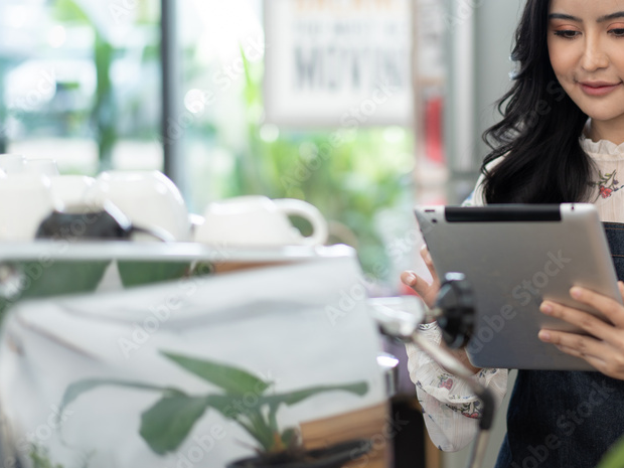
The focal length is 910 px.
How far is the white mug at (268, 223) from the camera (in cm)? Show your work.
Opposite edges: (194, 229), (327, 228)
True span ≈ 12.6 cm
Apparent span = √((327 − 194)² + (229 − 228)²) = 133 px
Distance from the camera = focal length × true span / apparent span = 910 × 12.6 / 133 = 86.2 cm
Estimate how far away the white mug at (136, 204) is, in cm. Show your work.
Opposite edges: (87, 191), (190, 233)
True span ≈ 10.0 cm
Apparent span = √((190 − 87)² + (233 − 191)²) = 111 px
Distance from the camera = focal length × true span / apparent span = 910 × 10.0 / 111 = 82.0 cm
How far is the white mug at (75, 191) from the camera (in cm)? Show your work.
Opposite edges: (49, 181), (94, 181)
True span ≈ 3.9 cm
Apparent span = 94 − 49 = 45 px
Distance from the camera = focal length × true span / apparent span = 910 × 3.9 / 45 = 78.9 cm
